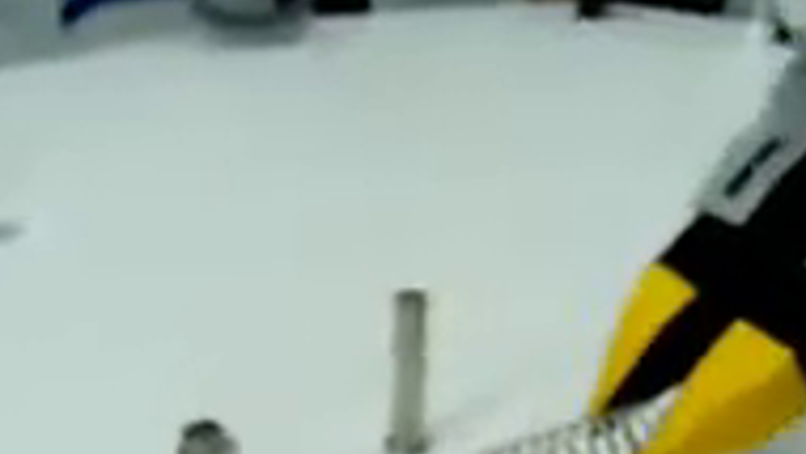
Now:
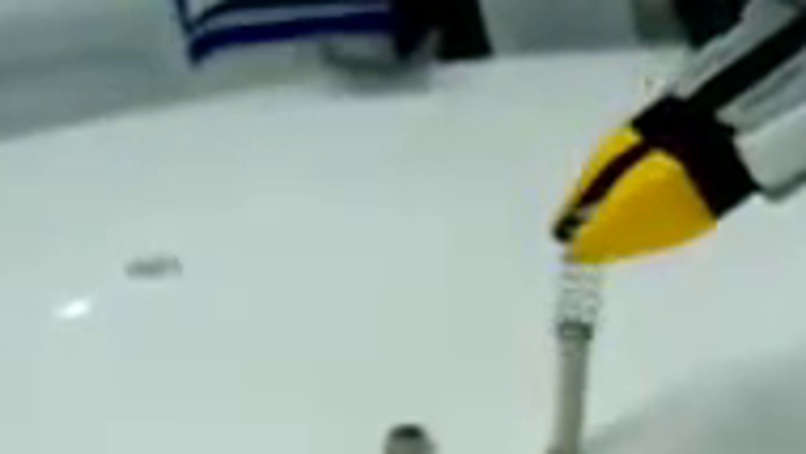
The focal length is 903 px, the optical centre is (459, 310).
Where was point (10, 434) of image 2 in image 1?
out of view
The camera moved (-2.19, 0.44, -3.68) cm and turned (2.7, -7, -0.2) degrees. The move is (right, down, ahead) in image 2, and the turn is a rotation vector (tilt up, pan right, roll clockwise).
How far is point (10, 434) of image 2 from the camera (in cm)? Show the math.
Match in image 1: out of view, so can't triangulate
Depth ≈ 35.9 cm
